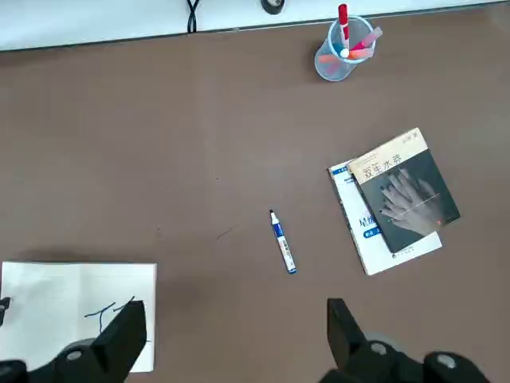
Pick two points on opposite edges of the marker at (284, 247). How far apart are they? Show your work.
Real size ≈ 13.7 cm
Edges: (271, 209), (293, 273)
Apparent size = √((293 − 271)² + (273 − 209)²) = 68 px
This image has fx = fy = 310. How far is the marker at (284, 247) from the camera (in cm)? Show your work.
Depth = focal length × real size / apparent size = 310 × 13.7 / 68 = 62.5 cm
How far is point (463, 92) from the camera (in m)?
0.674
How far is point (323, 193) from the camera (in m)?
0.645
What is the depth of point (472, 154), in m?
0.670
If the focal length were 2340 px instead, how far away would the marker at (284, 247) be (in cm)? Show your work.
Depth = focal length × real size / apparent size = 2340 × 13.7 / 68 = 471.4 cm
